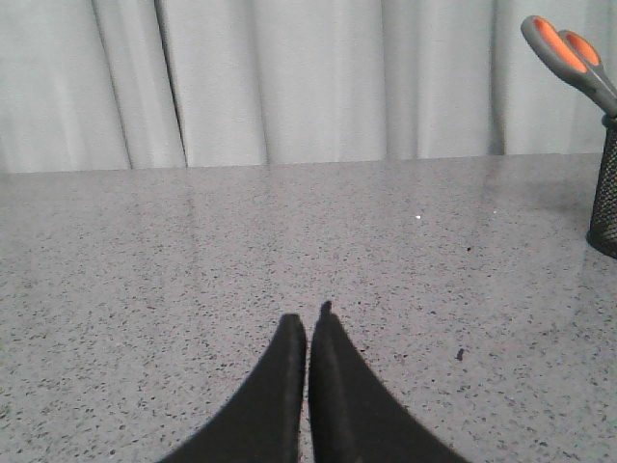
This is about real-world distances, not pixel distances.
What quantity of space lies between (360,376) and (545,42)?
359 mm

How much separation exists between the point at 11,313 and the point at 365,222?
276 millimetres

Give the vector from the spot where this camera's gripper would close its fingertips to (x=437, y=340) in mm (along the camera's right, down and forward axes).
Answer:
(71, 38, 148)

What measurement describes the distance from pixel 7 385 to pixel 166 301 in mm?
96

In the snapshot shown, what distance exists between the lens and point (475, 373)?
0.24m

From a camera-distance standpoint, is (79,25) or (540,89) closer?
(79,25)

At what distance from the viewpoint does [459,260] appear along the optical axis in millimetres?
353

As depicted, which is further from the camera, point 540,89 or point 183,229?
point 540,89

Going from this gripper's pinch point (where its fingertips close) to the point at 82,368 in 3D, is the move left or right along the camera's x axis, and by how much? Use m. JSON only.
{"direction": "left", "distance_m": 0.120}

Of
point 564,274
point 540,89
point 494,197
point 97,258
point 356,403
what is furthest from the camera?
point 540,89

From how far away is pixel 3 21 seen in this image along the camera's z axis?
0.55 metres

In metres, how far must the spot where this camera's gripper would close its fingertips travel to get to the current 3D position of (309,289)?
0.20

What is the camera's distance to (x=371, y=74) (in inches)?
22.51

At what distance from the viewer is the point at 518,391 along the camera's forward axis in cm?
22.7

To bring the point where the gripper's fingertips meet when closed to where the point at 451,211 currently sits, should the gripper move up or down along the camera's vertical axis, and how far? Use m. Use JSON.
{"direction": "up", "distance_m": 0.034}

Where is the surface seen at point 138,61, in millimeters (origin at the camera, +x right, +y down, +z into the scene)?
(-199, -176, 558)

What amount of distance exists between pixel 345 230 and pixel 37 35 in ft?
1.40

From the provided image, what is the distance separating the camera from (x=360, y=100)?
580mm

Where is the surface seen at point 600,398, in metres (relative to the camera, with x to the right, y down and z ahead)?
(0.134, 0.086, 0.221)

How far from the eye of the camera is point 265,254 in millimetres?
375

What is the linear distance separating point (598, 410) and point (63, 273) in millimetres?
347

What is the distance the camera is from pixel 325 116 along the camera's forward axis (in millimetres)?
596

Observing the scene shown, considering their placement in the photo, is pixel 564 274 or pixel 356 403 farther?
pixel 564 274

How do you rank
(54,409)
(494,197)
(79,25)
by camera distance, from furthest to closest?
(79,25), (494,197), (54,409)

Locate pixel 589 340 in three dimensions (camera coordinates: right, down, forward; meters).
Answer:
(0.153, 0.070, 0.262)

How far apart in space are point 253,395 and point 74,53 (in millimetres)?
582

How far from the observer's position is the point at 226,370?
0.25 metres
